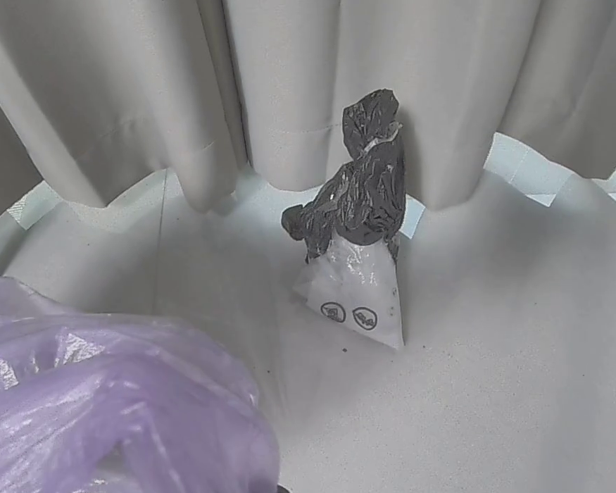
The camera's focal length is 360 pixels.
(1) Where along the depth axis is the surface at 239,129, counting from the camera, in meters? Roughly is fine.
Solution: Somewhere near 0.37 m.
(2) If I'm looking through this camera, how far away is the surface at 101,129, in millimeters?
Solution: Roughly 350 mm.
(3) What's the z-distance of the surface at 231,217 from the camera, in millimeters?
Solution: Depth: 428 mm.
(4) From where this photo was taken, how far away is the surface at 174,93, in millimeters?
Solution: I'd say 282 mm.
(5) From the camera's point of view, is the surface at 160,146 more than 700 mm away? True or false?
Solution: false
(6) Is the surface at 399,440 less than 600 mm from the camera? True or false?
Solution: true
